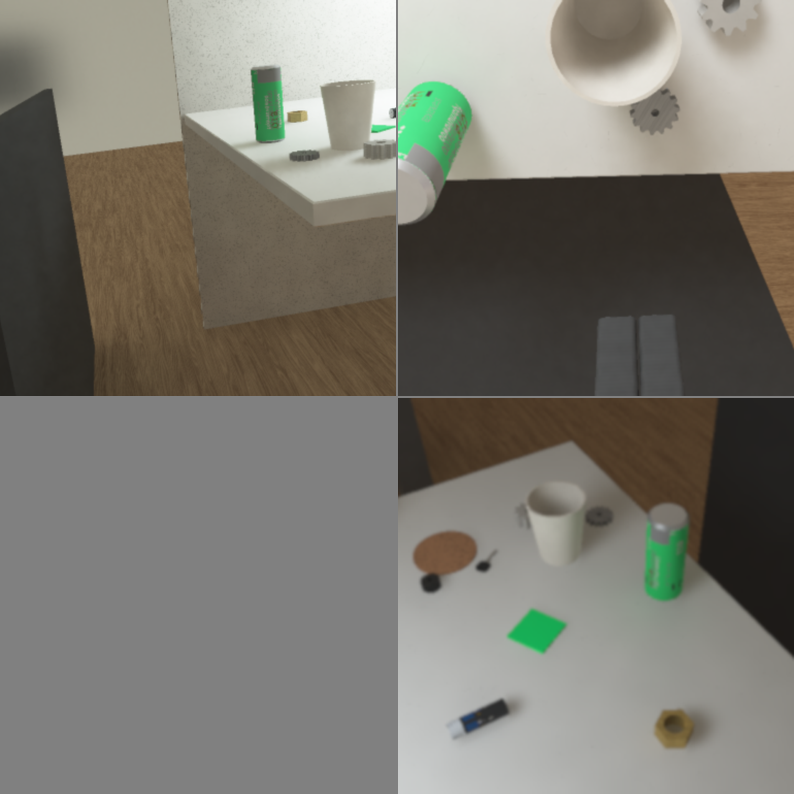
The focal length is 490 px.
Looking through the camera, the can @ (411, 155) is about 326 millimeters away.
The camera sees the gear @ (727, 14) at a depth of 372 millimeters.
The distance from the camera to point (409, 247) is 945 millimeters.
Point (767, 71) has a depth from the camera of 418 millimeters.
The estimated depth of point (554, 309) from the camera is 803 millimeters.
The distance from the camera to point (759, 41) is 403 millimeters.
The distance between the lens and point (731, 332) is 746 millimeters.
